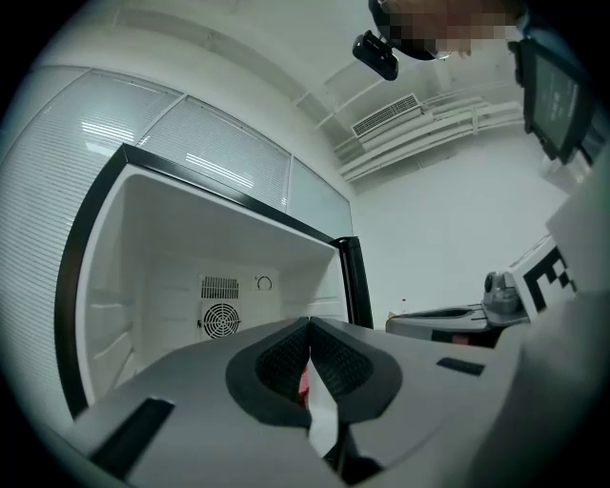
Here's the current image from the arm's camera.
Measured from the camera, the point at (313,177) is 150.5 centimeters away.
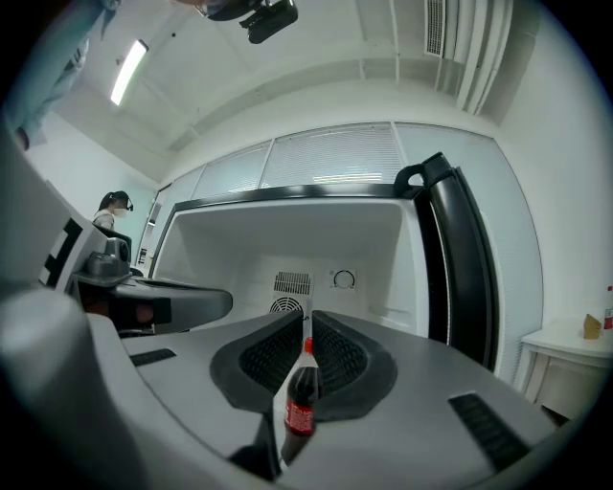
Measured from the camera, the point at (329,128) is 109.5 centimeters away.
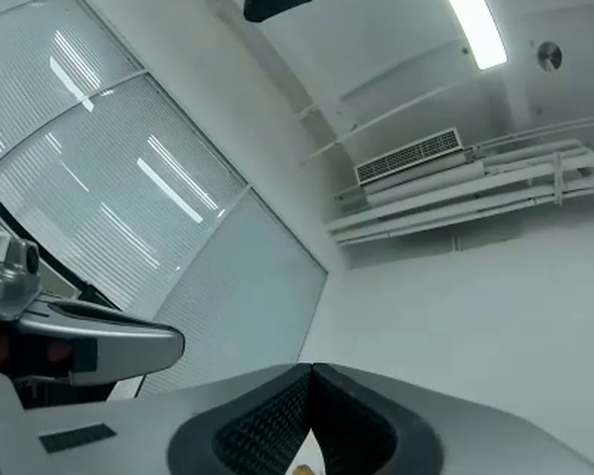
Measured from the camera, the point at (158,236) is 111.7 centimeters away.
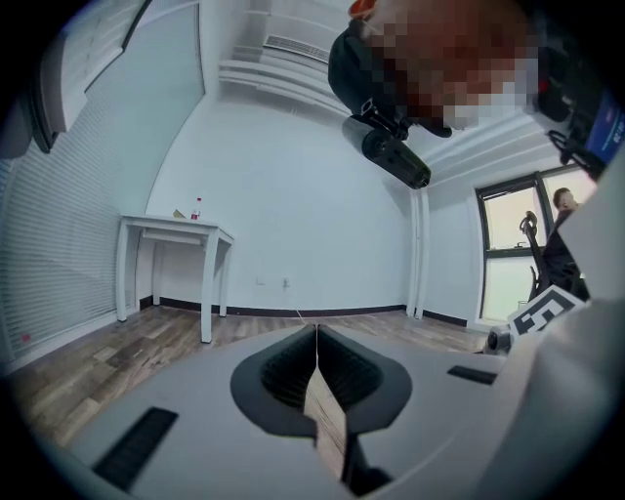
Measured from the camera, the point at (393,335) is 118.3 centimeters away.
